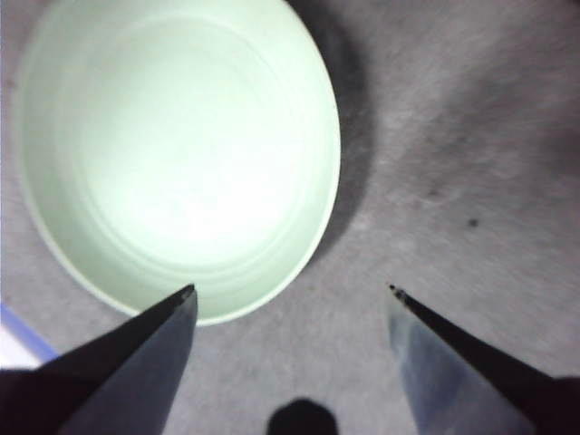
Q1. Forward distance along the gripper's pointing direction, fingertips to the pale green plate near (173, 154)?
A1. Along the gripper's pointing direction, the pale green plate lies ahead of the fingertips by 13.6 centimeters.

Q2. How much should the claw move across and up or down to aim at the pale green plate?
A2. To aim the arm at the pale green plate, jog it 7.4 centimeters to the left and 1.9 centimeters up.

